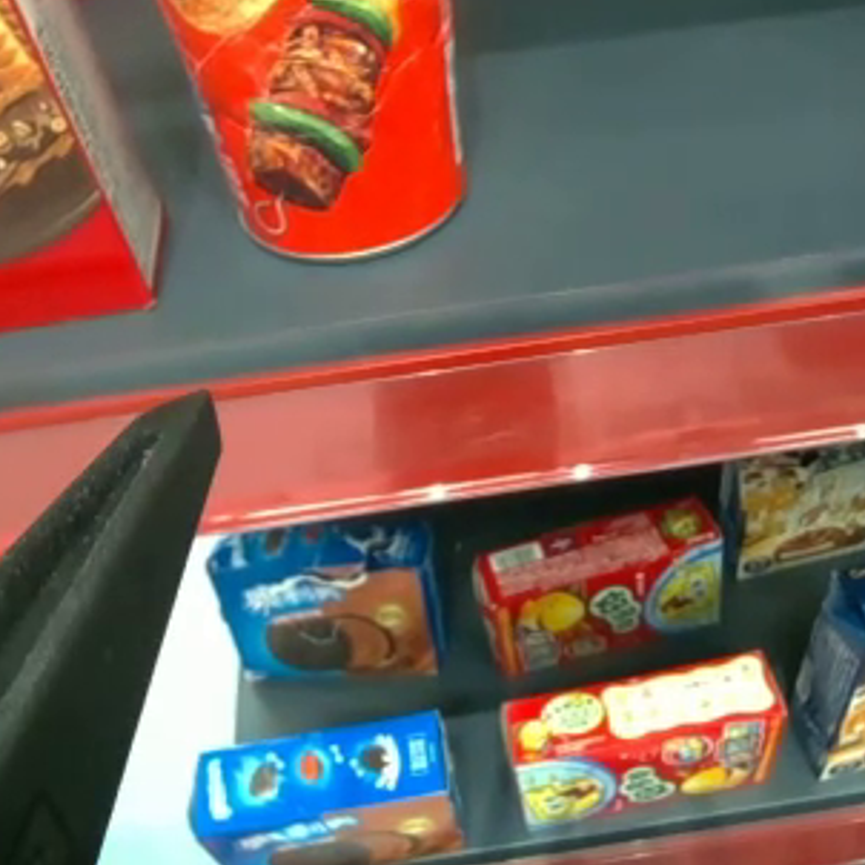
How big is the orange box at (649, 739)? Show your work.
Real size ≈ 14.8 cm
Endpoints: (514, 767), (786, 711)
Size in pixels = √((786 - 514)² + (767 - 711)²) = 278 px
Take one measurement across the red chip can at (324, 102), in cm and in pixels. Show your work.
Real size ≈ 6.0 cm
Endpoints: (206, 113), (452, 92)
Size in pixels = √((452 - 206)² + (113 - 92)²) = 247 px
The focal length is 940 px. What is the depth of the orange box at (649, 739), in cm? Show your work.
Distance = focal length × real size / size in pixels = 940 × 14.8 / 278 = 50.0 cm
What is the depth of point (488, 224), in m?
0.257
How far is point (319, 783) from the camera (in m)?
0.485
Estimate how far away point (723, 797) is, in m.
0.545
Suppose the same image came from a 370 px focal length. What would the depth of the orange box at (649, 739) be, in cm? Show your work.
Distance = focal length × real size / size in pixels = 370 × 14.8 / 278 = 19.7 cm
